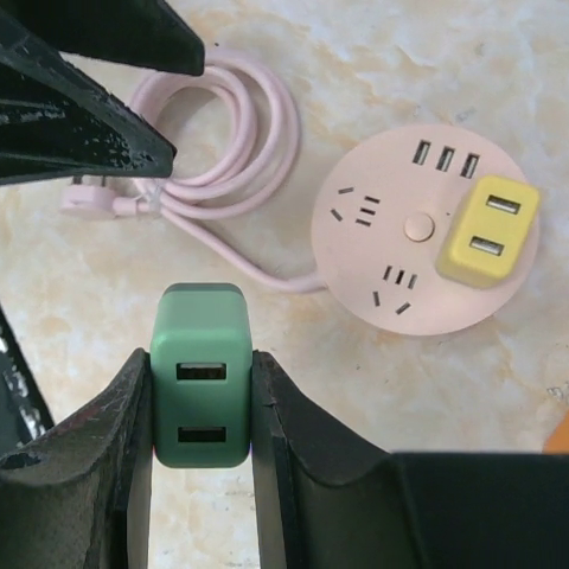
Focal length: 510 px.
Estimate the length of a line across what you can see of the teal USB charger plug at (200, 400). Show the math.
Real size ~ 5.2 cm
Opposite edges: (200, 283), (200, 467)
Size in the image = 467 - 283 = 184 px
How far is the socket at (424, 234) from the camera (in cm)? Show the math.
Real size ~ 10.6 cm
Opposite edges: (395, 129), (451, 331)
Size in the image = sqrt((451 - 395)**2 + (331 - 129)**2) = 210 px
Depth = focal length * real size / size in the image = 510 * 10.6 / 210 = 25.7 cm
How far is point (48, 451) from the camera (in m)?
0.076
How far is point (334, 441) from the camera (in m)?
0.082
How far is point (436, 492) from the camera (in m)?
0.033
